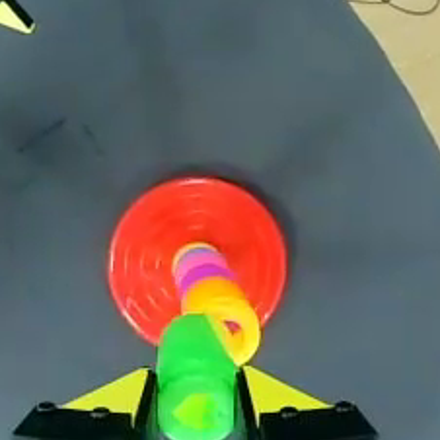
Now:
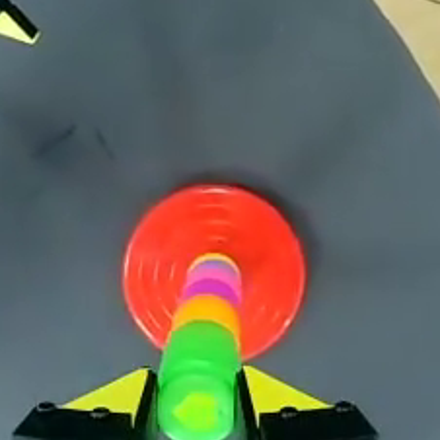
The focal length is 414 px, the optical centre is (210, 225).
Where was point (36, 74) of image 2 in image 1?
[26, 69]
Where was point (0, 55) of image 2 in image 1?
out of view
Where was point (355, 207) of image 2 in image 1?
[334, 201]
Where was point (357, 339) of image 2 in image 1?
[338, 331]
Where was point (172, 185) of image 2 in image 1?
[157, 180]
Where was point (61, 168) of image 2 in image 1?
[48, 162]
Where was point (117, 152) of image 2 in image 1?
[104, 147]
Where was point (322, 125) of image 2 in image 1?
[302, 123]
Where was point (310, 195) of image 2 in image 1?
[291, 190]
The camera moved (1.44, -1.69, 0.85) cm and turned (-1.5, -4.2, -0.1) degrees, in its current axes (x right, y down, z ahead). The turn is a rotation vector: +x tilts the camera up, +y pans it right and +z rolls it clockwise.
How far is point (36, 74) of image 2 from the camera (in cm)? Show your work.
Match in image 1: (26, 69)
Lens distortion: too large to triangulate
Depth ≈ 38.5 cm
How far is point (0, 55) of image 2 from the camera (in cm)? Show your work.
Match in image 1: out of view, so can't triangulate
Depth ≈ 38.4 cm
